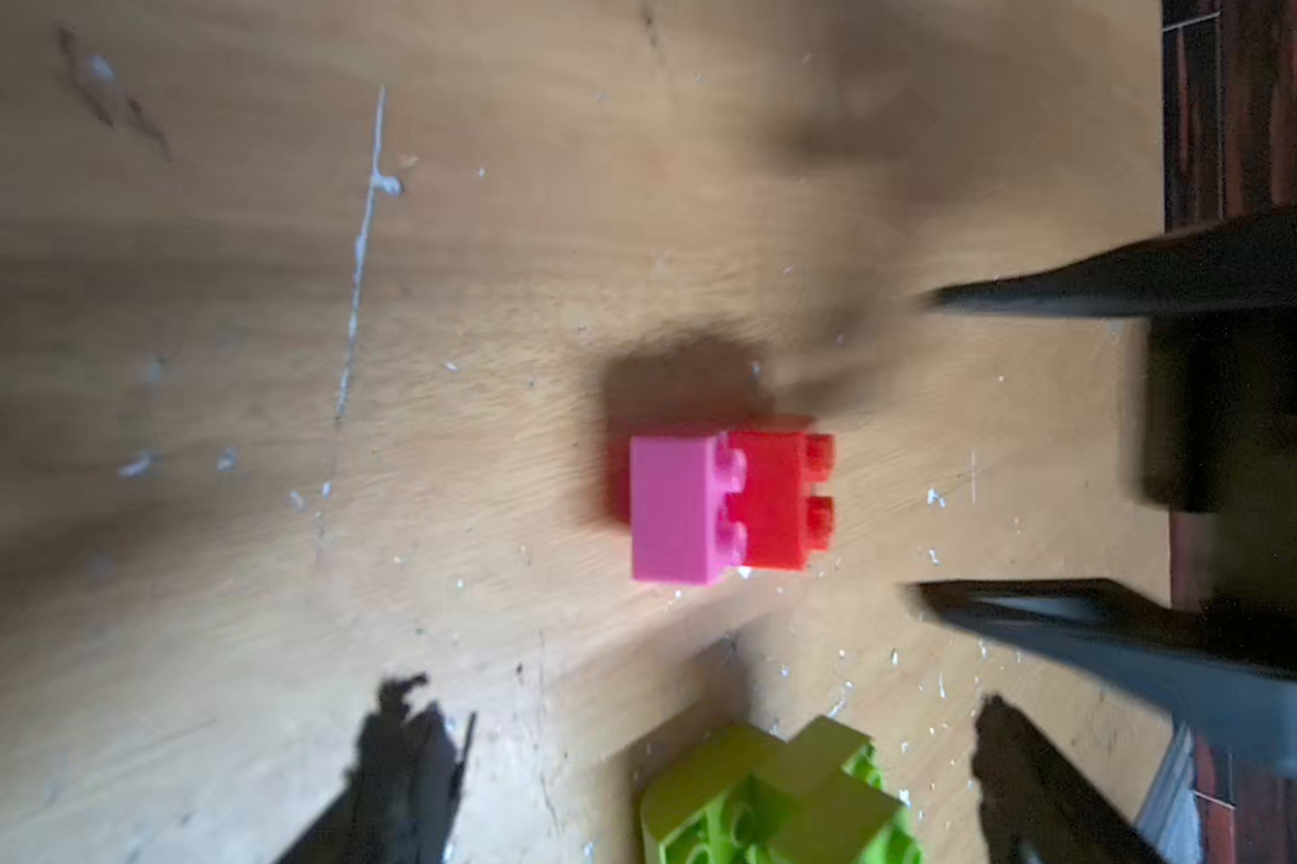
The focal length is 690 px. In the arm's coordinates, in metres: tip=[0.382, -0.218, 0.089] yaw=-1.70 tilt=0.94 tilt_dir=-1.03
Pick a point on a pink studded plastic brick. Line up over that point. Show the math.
Pink studded plastic brick: pixel (689, 539)
Where the gripper would land: (441, 620)
Error right in the picture ≈ 0.048 m
Error up in the picture ≈ 0.013 m
Picture right, in the arm's axes = (cos(yaw), sin(yaw)) = (cos(-1.70), sin(-1.70)) = (-0.129, -0.992)
Picture up, in the arm's axes = (-sin(yaw), cos(yaw)) = (0.992, -0.129)
Move = error right × picture right + error up × picture up = 0.048 × (-0.129, -0.992) + 0.013 × (0.992, -0.129) = (0.007, -0.049) m
Goal = tip + move = (0.382, -0.218) + (0.007, -0.049) = (0.389, -0.267) m
Distance to move = √(0.007² + (-0.049)²) = 0.049 m
Lined up before moving (within 0.02 m)? 0.049 ≥ 0.02, so no
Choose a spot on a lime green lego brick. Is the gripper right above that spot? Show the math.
Lime green lego brick: pixel (846, 853)
Where the gripper would land: (441, 620)
Error right in the picture ≈ 0.074 m
Error up in the picture ≈ -0.056 m
Picture right, in the arm's axes = (cos(yaw), sin(yaw)) = (cos(-1.70), sin(-1.70)) = (-0.129, -0.992)
Picture up, in the arm's axes = (-sin(yaw), cos(yaw)) = (0.992, -0.129)
Move = error right × picture right + error up × picture up = 0.074 × (-0.129, -0.992) + (-0.056) × (0.992, -0.129) = (-0.065, -0.066) m
Goal = tip + move = (0.382, -0.218) + (-0.065, -0.066) = (0.317, -0.284) m
Distance to move = √((-0.065)² + (-0.066)²) = 0.093 m
Lined up (within 0.02 m)? 0.093 ≥ 0.02, so no
